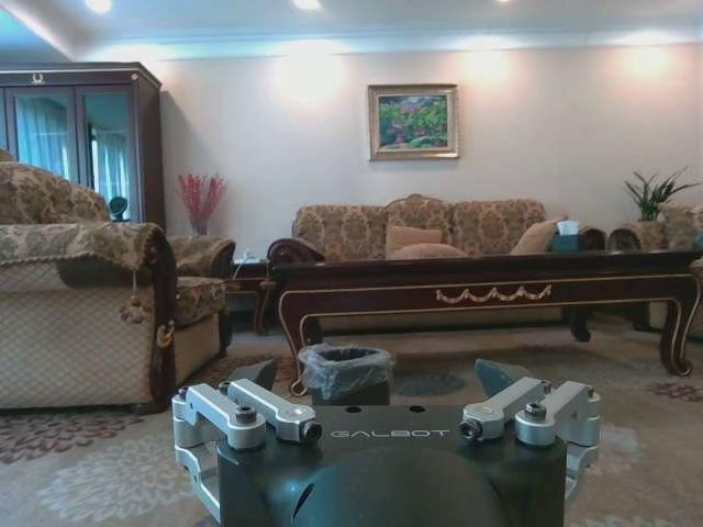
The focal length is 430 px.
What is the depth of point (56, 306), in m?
1.507
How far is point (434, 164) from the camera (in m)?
3.879
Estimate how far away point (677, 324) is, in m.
1.746
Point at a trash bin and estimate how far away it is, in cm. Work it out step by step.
Location: (346, 372)
Opposite edges: (303, 374), (391, 374)
Apparent span = 391 − 303 = 88 px
True span ≈ 23.3 cm
Depth = focal length × true span ÷ apparent span = 430 × 23.3 ÷ 88 = 113.9 cm
